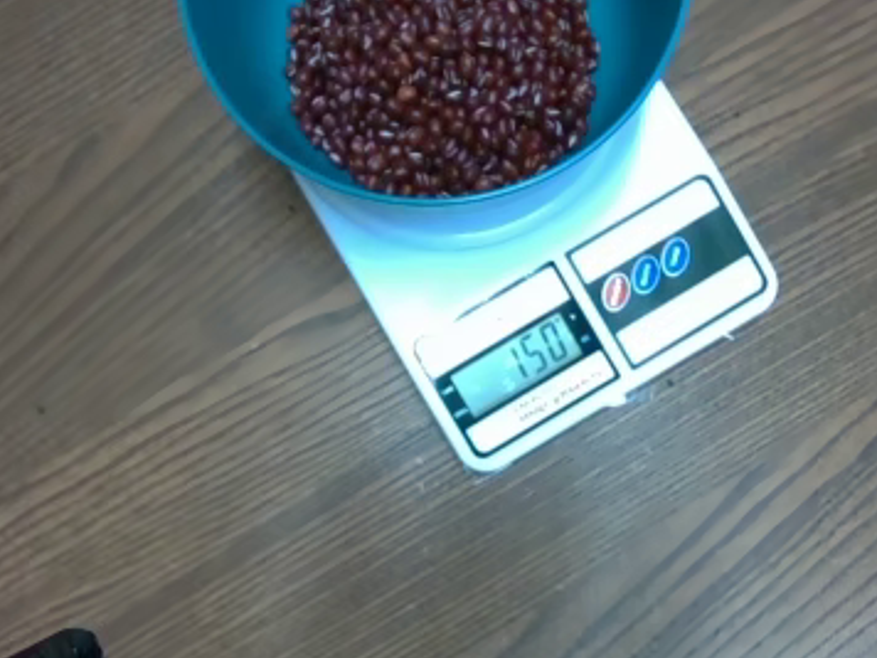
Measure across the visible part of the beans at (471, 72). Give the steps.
Physical size ≈ 11.9 cm
Endpoints: (286, 72), (594, 72)
Size in pixels = 594 - 286 = 308 px
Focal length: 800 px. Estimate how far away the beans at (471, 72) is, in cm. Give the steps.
Depth = focal length · physical size / size in pixels = 800 · 11.9 / 308 = 30.9 cm
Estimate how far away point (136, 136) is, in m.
0.36
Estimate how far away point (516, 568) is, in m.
0.34
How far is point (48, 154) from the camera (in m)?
0.36
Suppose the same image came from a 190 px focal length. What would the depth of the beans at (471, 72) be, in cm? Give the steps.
Depth = focal length · physical size / size in pixels = 190 · 11.9 / 308 = 7.3 cm
